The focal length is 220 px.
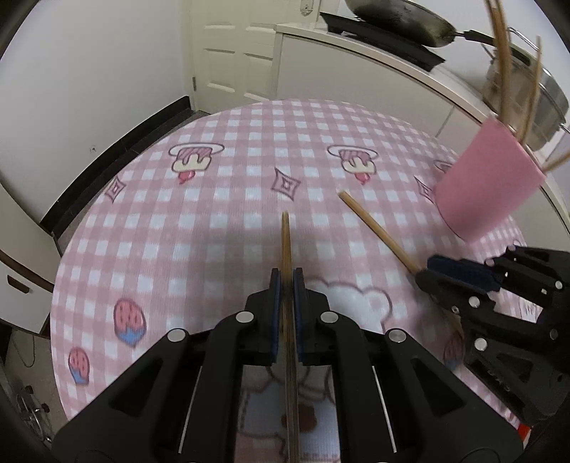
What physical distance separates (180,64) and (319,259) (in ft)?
5.24

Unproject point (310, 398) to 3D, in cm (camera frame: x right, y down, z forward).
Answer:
(1.3, 10.1, 9.4)

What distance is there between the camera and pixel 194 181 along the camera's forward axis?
165mm

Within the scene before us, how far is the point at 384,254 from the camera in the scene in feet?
0.49

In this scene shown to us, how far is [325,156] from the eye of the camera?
0.645ft

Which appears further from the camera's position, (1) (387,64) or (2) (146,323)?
(1) (387,64)

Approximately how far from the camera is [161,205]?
0.490 ft

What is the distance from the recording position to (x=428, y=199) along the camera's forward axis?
18.5 cm

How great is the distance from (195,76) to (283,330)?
1.58 metres

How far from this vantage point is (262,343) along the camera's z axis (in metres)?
0.07

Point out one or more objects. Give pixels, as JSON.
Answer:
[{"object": "pink cup", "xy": [488, 182]}]

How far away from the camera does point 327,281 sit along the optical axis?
0.13m

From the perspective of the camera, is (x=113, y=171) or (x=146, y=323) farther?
(x=113, y=171)

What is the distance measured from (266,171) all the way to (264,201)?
31mm

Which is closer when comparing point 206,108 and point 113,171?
point 113,171

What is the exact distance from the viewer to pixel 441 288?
0.355 ft

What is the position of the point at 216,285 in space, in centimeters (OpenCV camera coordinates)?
(-4.2, 3.9, 12.5)

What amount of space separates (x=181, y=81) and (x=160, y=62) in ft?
0.83
